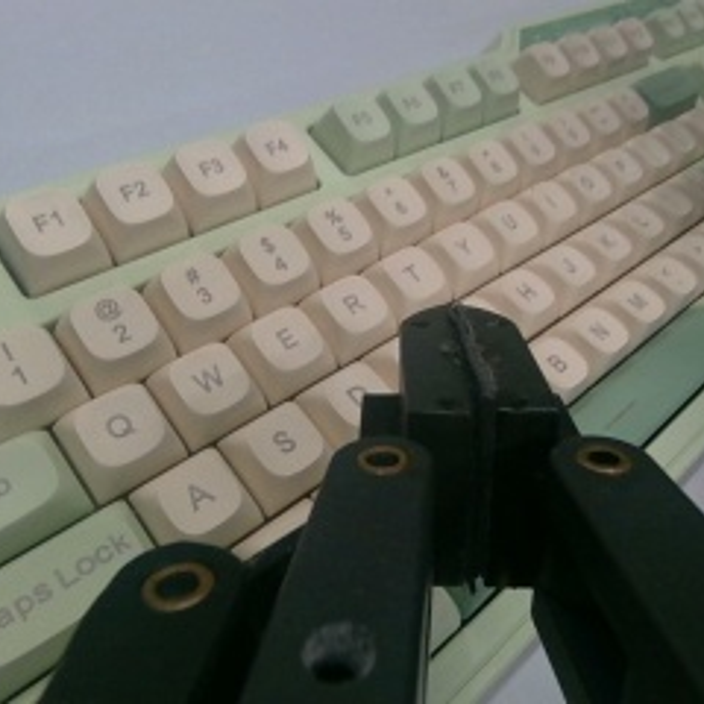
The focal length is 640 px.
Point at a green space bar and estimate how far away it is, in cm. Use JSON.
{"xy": [626, 406], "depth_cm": 15.2}
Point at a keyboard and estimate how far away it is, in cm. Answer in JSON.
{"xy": [74, 365], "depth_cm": 12.0}
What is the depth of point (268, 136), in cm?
15.7
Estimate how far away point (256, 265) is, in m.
0.138
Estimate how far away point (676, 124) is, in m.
0.227
